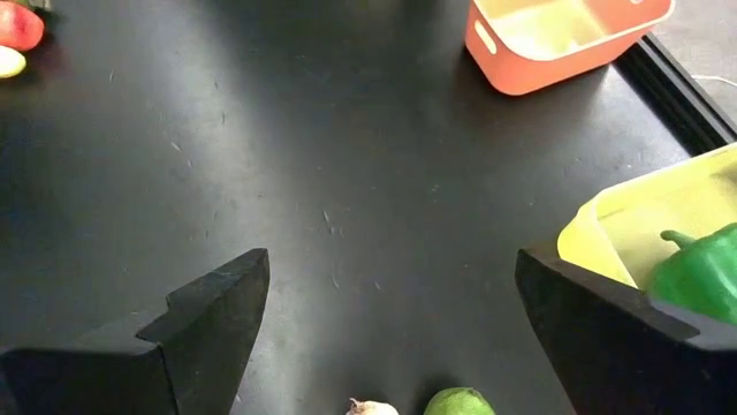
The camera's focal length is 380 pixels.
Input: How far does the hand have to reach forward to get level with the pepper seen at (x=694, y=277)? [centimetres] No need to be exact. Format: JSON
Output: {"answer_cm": 10}
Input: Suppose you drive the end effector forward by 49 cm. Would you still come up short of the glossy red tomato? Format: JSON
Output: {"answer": false}
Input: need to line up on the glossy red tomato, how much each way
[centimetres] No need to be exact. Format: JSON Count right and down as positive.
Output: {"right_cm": -32, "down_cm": -9}
